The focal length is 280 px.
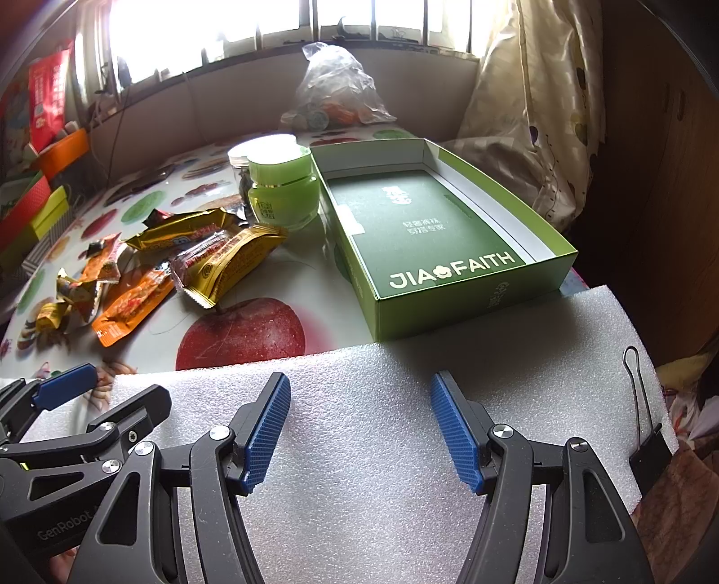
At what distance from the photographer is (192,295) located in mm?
161

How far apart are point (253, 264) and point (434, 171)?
24.2 cm

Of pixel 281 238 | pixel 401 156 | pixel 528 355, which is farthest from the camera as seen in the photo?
pixel 401 156

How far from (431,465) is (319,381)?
0.210 ft

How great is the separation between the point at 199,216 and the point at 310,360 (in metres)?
0.17

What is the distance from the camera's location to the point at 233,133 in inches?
21.25

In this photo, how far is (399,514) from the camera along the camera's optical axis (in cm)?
8.5

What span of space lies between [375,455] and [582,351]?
0.442 feet

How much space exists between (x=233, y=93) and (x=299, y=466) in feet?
2.44

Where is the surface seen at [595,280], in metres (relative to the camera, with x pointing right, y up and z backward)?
(0.723, 0.079, -0.611)

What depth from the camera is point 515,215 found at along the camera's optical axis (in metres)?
0.19

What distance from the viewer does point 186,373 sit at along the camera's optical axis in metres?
0.13

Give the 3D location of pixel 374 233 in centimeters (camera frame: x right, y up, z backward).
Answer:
(1.2, 5.6, -21.0)

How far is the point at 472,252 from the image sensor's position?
0.19m

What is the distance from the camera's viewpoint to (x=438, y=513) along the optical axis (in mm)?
84

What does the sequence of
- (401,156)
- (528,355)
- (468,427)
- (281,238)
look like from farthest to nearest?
(401,156) > (281,238) > (528,355) > (468,427)

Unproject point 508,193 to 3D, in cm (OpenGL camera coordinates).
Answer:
(12.6, 9.5, -19.5)

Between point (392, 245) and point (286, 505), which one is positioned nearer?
point (286, 505)

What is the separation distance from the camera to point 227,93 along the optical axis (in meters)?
0.47

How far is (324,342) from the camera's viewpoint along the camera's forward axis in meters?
0.15

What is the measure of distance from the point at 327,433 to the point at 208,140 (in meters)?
0.73

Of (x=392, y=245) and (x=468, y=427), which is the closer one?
(x=468, y=427)

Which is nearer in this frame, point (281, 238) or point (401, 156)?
point (281, 238)
